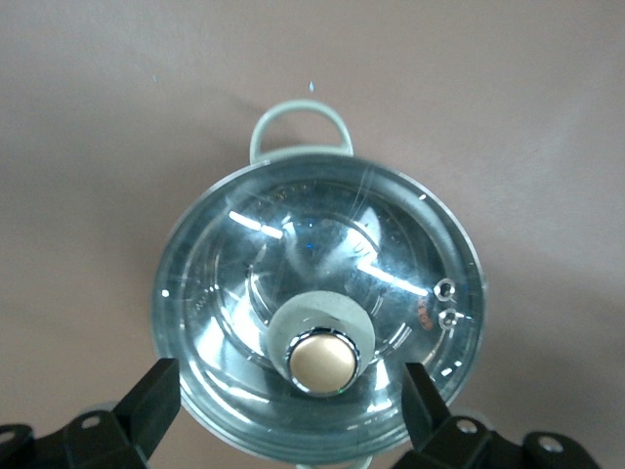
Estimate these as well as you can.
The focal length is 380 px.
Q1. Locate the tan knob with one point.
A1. <323, 362>

